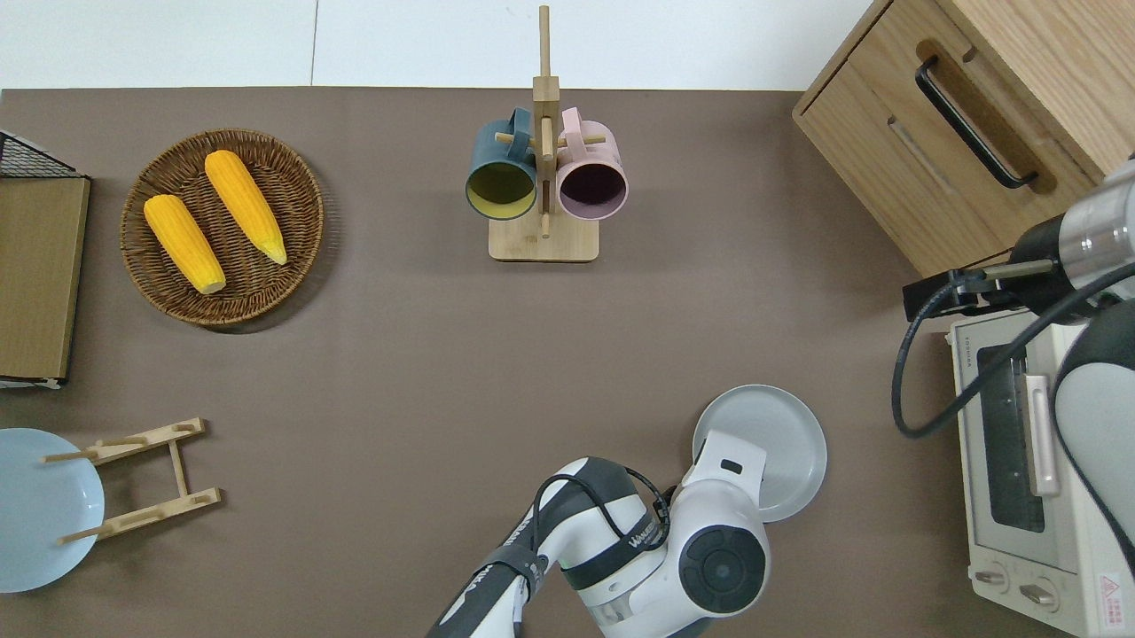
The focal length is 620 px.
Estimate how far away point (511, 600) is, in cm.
45.8
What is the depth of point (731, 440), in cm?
64.2
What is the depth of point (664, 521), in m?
0.754
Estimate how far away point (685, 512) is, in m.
0.542
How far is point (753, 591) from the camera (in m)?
0.487
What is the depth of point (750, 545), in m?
0.493
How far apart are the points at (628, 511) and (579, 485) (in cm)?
5.1
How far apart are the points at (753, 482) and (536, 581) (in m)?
0.262
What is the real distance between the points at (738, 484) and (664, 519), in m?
0.160
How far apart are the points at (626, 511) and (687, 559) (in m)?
0.075
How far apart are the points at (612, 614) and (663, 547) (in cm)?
7.3
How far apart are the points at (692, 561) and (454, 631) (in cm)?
19.1
